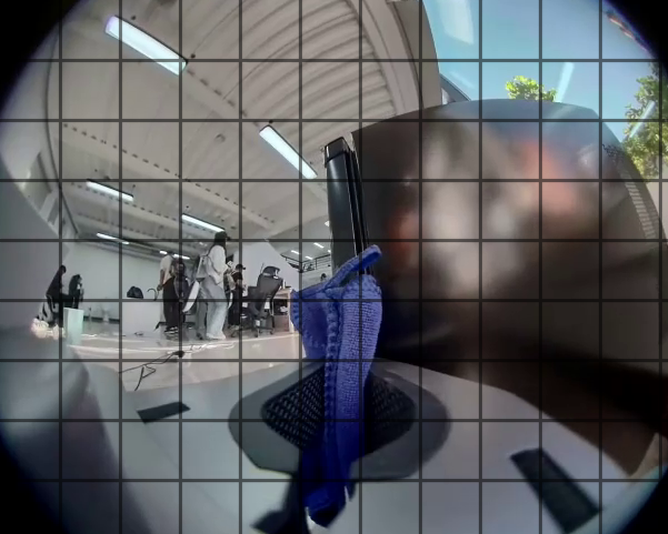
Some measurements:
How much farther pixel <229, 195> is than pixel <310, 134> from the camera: 1.22 m.
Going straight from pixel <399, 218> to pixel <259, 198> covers 4.56 m.
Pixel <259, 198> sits 3.89 m from the camera.
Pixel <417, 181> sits 0.11 m from the camera.
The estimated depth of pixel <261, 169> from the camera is 3.03 m.
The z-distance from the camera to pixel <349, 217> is 0.14 m.
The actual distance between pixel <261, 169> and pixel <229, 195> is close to 1.27 m.
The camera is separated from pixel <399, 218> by 0.12 m.
